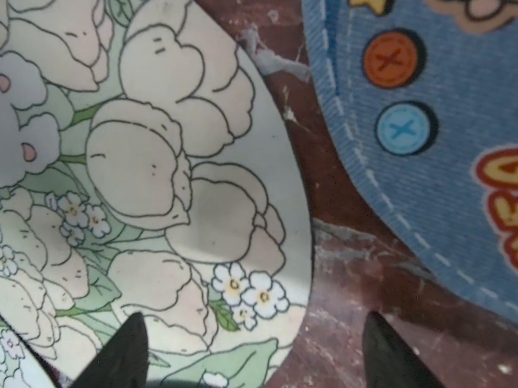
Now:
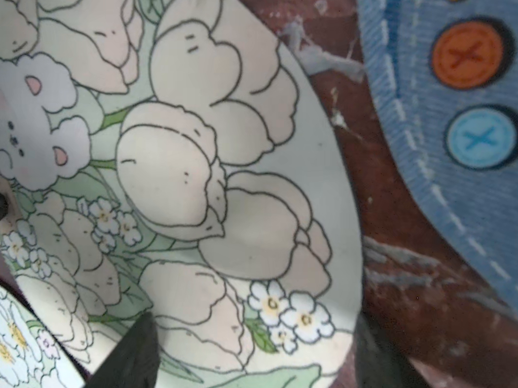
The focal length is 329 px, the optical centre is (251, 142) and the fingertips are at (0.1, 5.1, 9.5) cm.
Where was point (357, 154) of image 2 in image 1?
[305, 145]
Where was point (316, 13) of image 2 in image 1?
[269, 22]
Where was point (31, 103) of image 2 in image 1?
out of view
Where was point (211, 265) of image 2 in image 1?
[177, 252]
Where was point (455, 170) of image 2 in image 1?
[384, 156]
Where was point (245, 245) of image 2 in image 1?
[209, 231]
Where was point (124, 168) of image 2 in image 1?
[94, 163]
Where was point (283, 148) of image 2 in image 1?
[242, 140]
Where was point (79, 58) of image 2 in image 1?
[49, 57]
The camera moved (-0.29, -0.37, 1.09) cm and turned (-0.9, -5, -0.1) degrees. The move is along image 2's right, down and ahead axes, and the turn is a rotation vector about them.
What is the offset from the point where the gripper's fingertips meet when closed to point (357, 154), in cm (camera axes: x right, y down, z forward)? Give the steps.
In image 1: (305, 145)
Lens distortion: small
With the camera's turn undone = (305, 145) rotated by (0.9, 5, 0.1) degrees = (335, 140)
Disparity in x = 335 - 357 = -22 px
Pixels from centre = 335 - 251 = 84 px
Depth = (focal length * move right - pixels from centre * move ahead) / disparity = (329 * (-0.29) - 84 * 1.09) / (-22) = (-95.41 - 91.56) / (-22) = -186.97 / (-22) = 8.5 cm
Right of the camera = (x - centre x) * depth / focal length = (357 - 251) * 8.5 / 329 = 2.7 cm
Down from the camera = (y - centre y) * depth / focal length = (154 - 142) * 8.5 / 329 = 0.3 cm
Offset = (right, down, depth) - fingertips = (2.7, 0.3, 8.5) - (0.1, 5.1, 9.5) = (2.6, -4.8, -1.0) cm
Between the fingers? no
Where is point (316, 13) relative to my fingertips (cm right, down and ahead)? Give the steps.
In image 1: (269, 22)
Lens distortion: small
With the camera's turn undone = (269, 22) rotated by (0.9, 5, 0.1) degrees = (298, 15)
Disparity in x = 298 - 316 = -18 px
Pixels from centre = 298 - 251 = 47 px
Depth = (focal length * move right - pixels from centre * move ahead) / disparity = (329 * (-0.29) - 47 * 1.09) / (-18) = (-95.41 - 51.23) / (-18) = -146.64 / (-18) = 8.1 cm
Right of the camera: about 1.6 cm
Down from the camera: about -3.0 cm
Offset = (right, down, depth) - fingertips = (1.6, -3.0, 8.1) - (0.1, 5.1, 9.5) = (1.5, -8.1, -1.4) cm
Between the fingers? no
